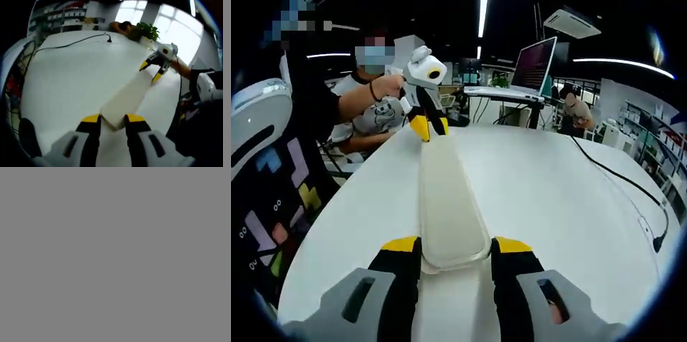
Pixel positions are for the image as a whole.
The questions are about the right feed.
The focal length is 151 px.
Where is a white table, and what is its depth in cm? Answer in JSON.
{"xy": [551, 207], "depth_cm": 17.6}
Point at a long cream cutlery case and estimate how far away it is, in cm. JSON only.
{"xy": [447, 203], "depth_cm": 14.0}
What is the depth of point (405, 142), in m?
0.342
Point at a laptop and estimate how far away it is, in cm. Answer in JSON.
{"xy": [535, 66], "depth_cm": 40.3}
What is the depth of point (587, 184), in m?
0.215
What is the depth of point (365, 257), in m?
0.111
